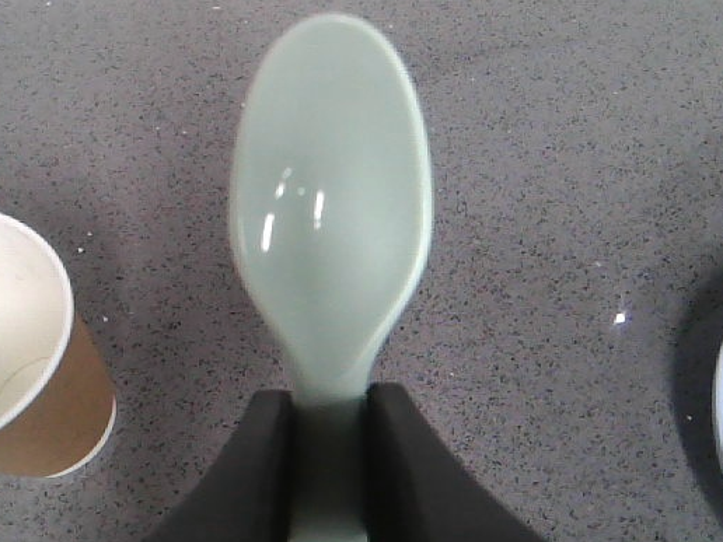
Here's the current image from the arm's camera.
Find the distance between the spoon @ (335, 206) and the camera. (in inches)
Maybe 4.5in.
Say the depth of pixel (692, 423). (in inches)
It's roughly 14.3in from the lens.
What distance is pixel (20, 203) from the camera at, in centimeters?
Somewhere near 37.9cm.
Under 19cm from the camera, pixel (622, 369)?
No.
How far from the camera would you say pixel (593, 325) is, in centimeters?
I'd estimate 38.1cm.
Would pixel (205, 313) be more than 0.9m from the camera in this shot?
No.
